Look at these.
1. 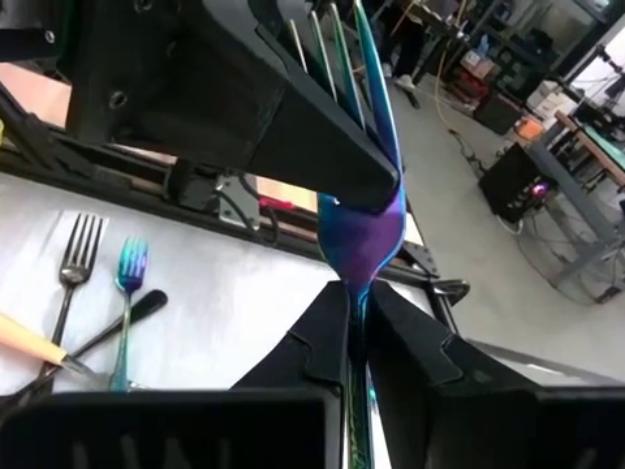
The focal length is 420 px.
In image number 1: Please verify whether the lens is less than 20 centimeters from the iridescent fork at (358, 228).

Yes

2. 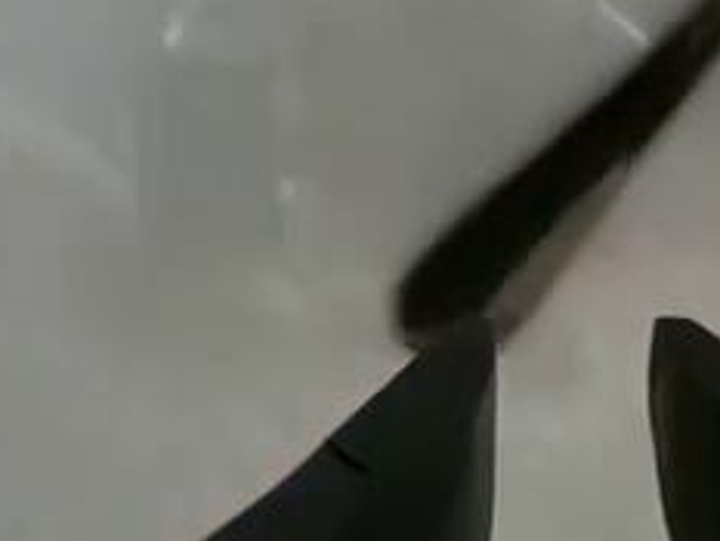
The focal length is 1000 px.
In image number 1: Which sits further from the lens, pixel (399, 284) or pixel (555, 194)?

Pixel (555, 194)

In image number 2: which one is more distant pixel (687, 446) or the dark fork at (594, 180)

The dark fork at (594, 180)

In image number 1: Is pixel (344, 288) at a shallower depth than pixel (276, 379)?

No

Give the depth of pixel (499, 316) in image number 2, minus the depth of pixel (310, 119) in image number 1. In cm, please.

6.7 centimeters

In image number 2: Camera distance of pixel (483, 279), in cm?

Approx. 16.7 centimeters

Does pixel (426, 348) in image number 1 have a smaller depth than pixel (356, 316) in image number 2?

Yes

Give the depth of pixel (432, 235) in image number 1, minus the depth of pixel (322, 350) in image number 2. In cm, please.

252.6 centimeters

